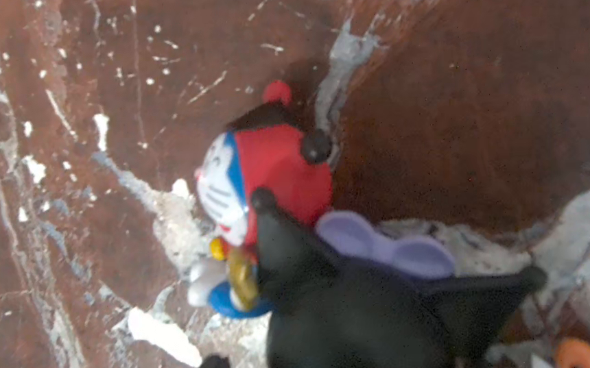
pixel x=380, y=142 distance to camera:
10.9 cm
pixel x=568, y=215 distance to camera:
9.7 cm
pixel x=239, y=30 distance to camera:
11.6 cm
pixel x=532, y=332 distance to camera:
10.6 cm
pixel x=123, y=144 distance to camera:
13.7 cm
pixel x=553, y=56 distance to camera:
9.1 cm
